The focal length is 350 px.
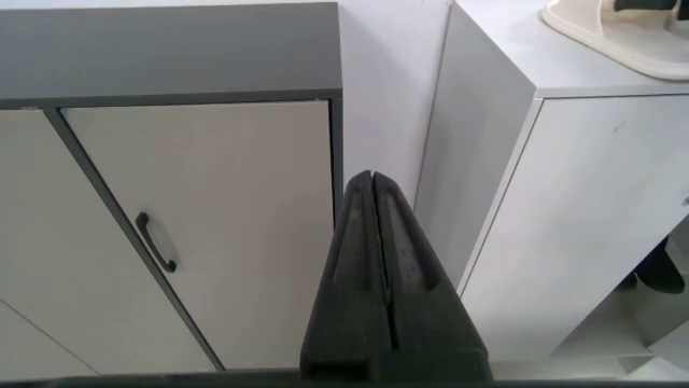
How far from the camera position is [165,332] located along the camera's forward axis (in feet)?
1.980

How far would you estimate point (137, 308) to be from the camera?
54.6 cm

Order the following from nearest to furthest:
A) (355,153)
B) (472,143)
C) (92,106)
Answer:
(92,106), (472,143), (355,153)

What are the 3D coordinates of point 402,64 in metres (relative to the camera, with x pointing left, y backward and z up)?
(-0.094, -0.563, 0.218)

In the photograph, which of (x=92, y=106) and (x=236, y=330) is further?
(x=236, y=330)

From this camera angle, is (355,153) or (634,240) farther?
(355,153)

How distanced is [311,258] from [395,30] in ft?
1.180

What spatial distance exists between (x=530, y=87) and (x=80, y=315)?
0.697m

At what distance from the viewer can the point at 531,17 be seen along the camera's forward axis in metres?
0.423

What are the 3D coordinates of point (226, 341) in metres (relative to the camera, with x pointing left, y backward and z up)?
(0.213, -0.638, -0.258)

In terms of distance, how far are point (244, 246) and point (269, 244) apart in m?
0.032

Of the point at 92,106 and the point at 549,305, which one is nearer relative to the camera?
the point at 92,106

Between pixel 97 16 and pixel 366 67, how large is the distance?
1.244ft

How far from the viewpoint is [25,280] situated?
48.4 centimetres

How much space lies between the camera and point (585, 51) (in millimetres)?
358

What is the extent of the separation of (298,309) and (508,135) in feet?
1.319

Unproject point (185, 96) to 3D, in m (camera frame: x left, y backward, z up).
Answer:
(0.142, -0.315, 0.093)

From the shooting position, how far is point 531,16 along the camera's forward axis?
425 millimetres

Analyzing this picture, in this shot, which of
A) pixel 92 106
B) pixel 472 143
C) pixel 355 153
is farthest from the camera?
pixel 355 153

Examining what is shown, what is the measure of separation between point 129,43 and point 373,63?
0.337 meters

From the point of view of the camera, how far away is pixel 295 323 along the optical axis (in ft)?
1.962

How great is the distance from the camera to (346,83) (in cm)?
58.4

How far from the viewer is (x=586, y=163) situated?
36.3 cm
